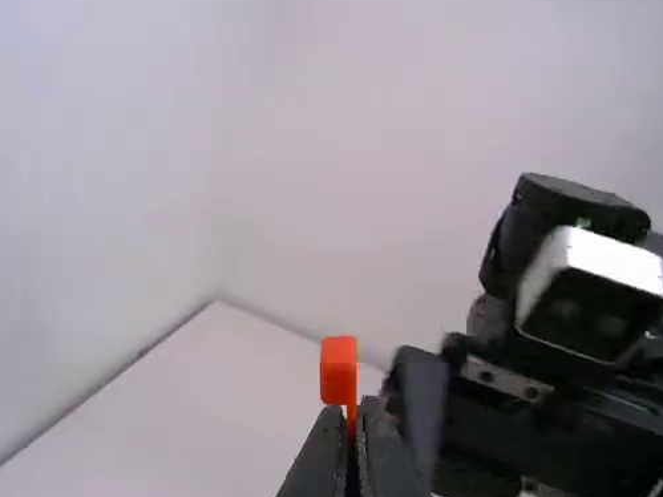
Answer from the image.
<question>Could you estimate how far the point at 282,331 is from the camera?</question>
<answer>1.060 metres or so.</answer>
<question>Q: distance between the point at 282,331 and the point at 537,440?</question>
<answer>I get 0.869 metres.</answer>
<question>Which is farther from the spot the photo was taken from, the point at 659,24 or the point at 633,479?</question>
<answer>The point at 659,24 is farther.</answer>
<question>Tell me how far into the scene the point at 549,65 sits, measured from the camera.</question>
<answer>0.807 metres, roughly.</answer>
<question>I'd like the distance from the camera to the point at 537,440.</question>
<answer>Estimated at 0.216 metres.</answer>
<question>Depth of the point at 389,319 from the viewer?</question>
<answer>The point at 389,319 sits about 1.007 metres away.</answer>
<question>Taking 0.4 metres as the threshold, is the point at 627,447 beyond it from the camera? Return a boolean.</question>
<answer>False</answer>
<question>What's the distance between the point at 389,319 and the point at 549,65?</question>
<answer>approx 0.528 metres</answer>
